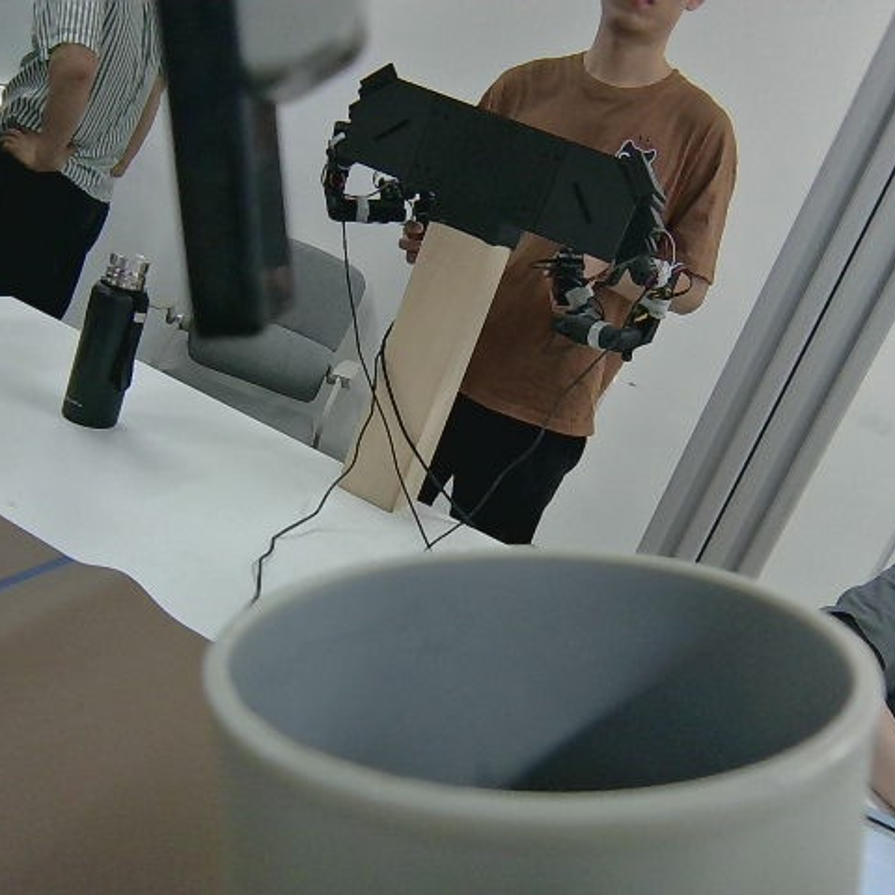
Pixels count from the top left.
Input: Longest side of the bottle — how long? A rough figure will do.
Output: Approx. 227 mm
